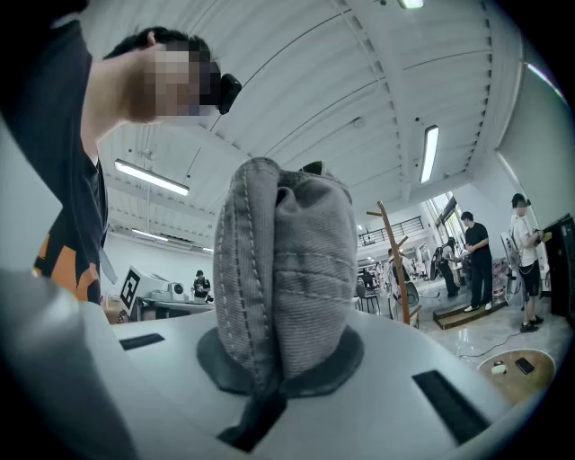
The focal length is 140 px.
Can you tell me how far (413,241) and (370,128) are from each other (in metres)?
6.38

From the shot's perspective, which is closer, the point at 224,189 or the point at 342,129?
the point at 342,129

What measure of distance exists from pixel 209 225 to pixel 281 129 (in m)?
3.33

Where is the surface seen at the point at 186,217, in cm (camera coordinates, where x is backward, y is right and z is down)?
(-307.7, -265.7, -26.7)

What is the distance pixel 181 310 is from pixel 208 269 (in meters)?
5.48

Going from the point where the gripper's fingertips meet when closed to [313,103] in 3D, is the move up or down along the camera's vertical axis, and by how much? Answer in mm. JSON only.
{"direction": "up", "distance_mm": 1353}

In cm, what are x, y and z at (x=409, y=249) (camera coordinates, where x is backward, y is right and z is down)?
(-521.1, 586.1, 102.9)

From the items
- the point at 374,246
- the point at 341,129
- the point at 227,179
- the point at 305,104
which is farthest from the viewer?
the point at 374,246

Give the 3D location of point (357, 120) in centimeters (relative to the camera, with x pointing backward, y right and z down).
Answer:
(-123.5, 81.0, -125.1)

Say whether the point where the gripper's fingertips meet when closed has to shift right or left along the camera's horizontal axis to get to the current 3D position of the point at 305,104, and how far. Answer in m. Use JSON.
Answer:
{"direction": "right", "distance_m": 0.188}

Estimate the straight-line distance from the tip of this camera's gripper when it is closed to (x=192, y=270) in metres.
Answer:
5.41

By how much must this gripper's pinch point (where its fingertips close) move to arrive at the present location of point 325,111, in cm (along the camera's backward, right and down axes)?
(-108.4, 42.4, -132.9)

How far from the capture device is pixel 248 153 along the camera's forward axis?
65.78 inches

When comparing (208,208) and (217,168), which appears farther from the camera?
(208,208)

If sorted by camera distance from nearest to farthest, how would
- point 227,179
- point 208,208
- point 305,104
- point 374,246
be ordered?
point 305,104 → point 227,179 → point 208,208 → point 374,246

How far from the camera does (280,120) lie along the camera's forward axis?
128.6 cm

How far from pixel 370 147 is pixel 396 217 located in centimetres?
569.8

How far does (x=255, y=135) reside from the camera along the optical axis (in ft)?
4.70

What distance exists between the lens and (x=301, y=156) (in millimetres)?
1789

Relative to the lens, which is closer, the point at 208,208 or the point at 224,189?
the point at 224,189

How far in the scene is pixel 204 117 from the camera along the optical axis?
1.10 m

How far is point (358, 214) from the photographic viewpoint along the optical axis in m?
3.56

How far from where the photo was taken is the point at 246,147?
1592mm

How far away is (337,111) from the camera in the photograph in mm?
1180

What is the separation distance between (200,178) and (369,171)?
2879 mm

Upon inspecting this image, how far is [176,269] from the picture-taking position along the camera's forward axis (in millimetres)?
3691

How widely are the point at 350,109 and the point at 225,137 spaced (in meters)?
1.50
